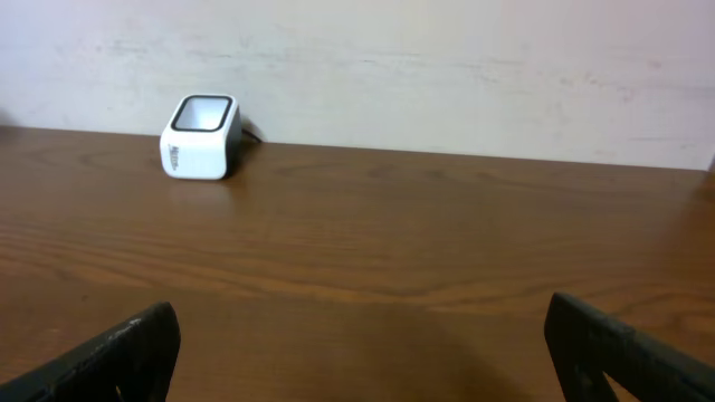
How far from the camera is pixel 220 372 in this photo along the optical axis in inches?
10.19

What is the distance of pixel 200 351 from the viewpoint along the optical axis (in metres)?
0.273

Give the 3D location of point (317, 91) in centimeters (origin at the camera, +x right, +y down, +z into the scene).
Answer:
(-5.7, -17.1, 57.2)

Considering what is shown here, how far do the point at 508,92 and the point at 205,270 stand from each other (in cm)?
48.6

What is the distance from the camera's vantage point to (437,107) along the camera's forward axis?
0.569 m

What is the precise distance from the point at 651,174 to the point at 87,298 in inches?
29.53

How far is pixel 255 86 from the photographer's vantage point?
57.6cm

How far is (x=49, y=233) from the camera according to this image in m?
0.392

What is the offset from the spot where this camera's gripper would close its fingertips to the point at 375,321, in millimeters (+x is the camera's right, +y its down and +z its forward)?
(18, 67, 208)

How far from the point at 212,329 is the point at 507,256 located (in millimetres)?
293

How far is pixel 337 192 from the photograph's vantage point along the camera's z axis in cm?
48.4

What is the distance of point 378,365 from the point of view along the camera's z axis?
26.7 centimetres

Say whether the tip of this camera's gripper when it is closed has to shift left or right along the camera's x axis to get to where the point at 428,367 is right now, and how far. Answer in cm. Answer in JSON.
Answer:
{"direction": "right", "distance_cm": 5.5}

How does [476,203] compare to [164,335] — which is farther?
[476,203]

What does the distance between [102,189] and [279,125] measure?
27.1 cm

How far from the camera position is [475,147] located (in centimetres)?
59.7

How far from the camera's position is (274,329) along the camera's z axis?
29.2 cm

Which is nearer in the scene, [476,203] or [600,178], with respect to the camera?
[476,203]

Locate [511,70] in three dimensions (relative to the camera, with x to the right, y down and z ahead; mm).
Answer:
(231, -190, 531)

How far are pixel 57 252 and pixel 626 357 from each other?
1.517ft

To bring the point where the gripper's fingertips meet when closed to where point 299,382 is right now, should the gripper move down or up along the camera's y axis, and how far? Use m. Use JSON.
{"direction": "down", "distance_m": 0.094}

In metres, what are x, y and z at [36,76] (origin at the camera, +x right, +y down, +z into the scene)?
(-0.531, -0.205, 0.600)

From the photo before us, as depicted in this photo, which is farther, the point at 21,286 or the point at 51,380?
the point at 21,286

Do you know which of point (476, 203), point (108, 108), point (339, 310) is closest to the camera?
point (339, 310)

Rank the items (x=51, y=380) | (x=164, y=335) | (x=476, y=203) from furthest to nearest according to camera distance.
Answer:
(x=476, y=203) > (x=164, y=335) > (x=51, y=380)

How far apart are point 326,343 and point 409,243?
0.496 feet

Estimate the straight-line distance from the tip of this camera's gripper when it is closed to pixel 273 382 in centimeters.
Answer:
19.3
